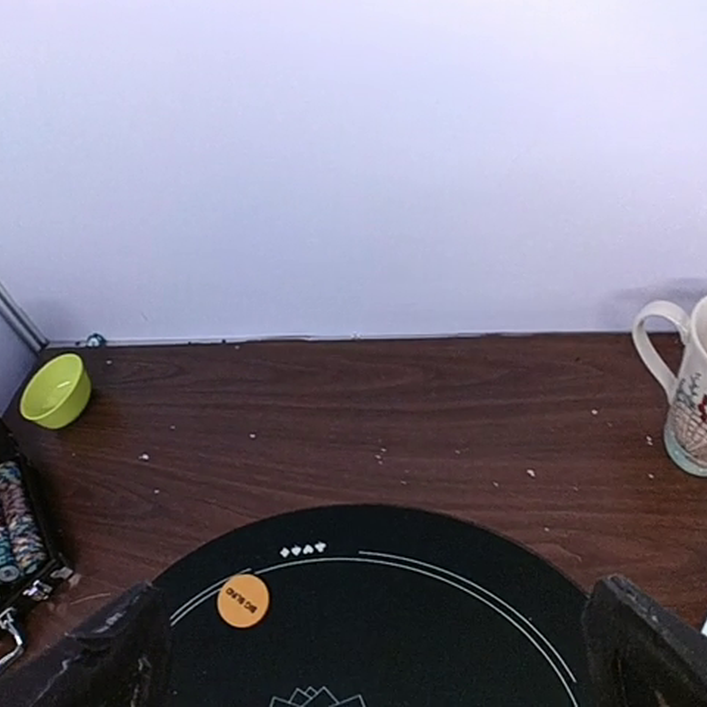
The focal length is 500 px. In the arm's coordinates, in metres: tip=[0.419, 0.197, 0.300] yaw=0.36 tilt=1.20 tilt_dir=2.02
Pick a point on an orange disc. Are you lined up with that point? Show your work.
Orange disc: at (243, 595)
Spot straight below the gripper: (474, 702)
Gap right in the picture: about -0.184 m
Gap up in the picture: about 0.096 m
Picture right, in the arm's axes = (cos(yaw), sin(yaw)) = (cos(0.36), sin(0.36)) = (0.936, 0.352)
Picture up, in the arm's axes = (-sin(yaw), cos(yaw)) = (-0.352, 0.936)
Move = gap right * picture right + gap up * picture up = -0.184 * (0.936, 0.352) + 0.096 * (-0.352, 0.936) = (-0.206, 0.025) m
New position = tip + move = (0.419, 0.197) + (-0.206, 0.025) = (0.213, 0.222) m
Distance to move = sqrt((-0.206)^2 + 0.025^2) = 0.208 m
Lined up (within 0.02 m)? 0.208 >= 0.02, so no
